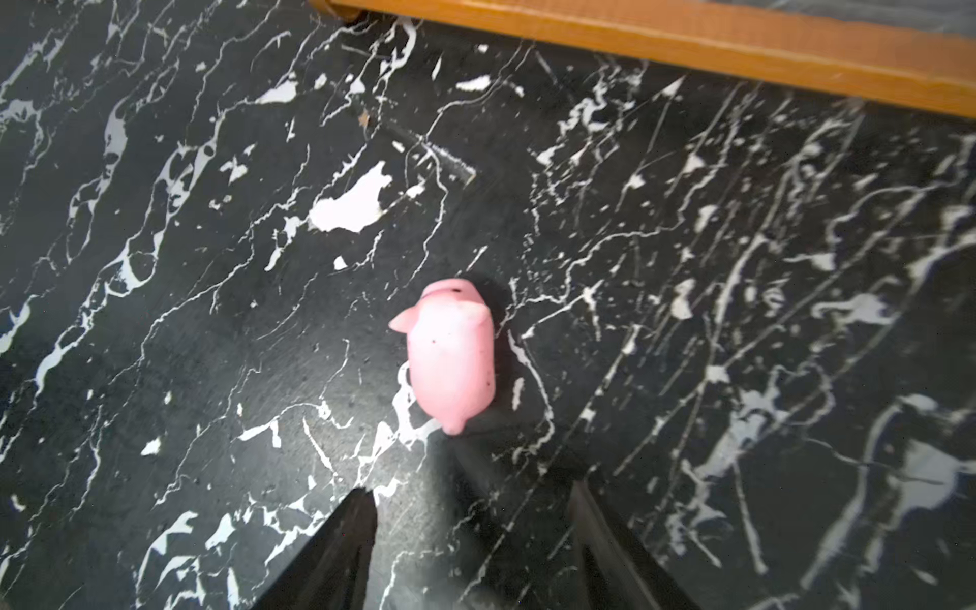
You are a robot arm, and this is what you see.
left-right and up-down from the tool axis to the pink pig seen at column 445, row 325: Left 0.009 m, up 0.038 m.
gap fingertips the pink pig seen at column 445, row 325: 0.048 m.
